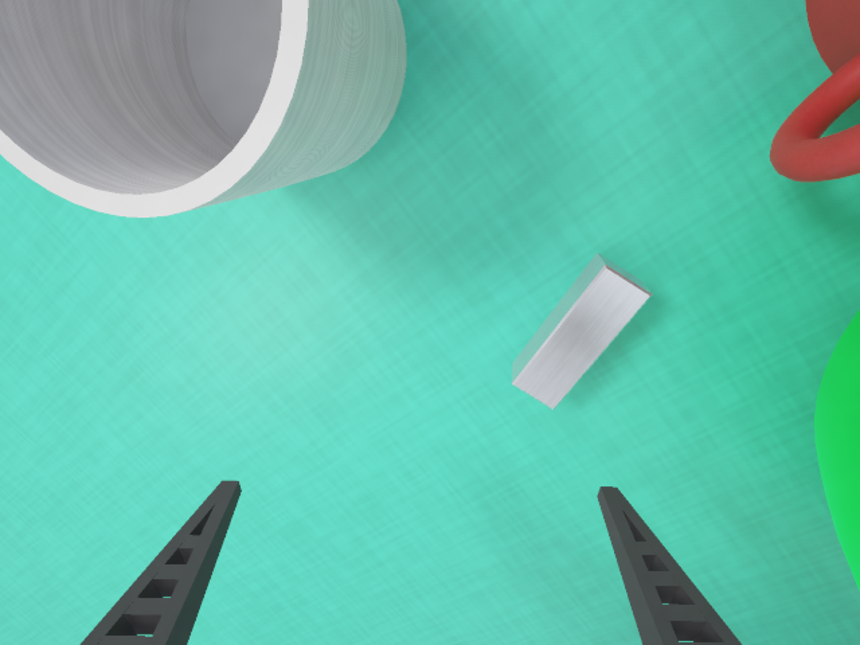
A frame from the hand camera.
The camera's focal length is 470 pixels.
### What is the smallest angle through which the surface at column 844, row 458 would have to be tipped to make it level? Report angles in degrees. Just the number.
76

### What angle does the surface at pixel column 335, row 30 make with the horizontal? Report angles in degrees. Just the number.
89

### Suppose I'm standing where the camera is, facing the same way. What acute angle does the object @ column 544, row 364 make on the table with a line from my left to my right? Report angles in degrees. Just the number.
60

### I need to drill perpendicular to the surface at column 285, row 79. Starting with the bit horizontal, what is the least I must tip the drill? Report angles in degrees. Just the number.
90

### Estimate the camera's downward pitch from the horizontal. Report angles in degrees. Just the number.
67

